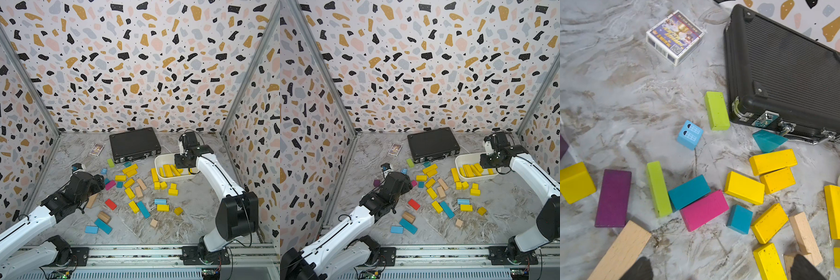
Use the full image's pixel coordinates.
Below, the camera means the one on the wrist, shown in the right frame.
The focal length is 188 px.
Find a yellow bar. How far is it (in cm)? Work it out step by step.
Pixel: (772, 271)
Opposite edges: (761, 276), (783, 267)
Span in the image = √((783 - 761)² + (276 - 267)²) = 24 px
Actual span ≈ 3.3 cm
Distance = focal length × actual span / span in the image = 188 × 3.3 / 24 = 25.8 cm
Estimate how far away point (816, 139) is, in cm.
38.0
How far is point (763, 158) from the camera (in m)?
0.31
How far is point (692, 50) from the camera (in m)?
0.34
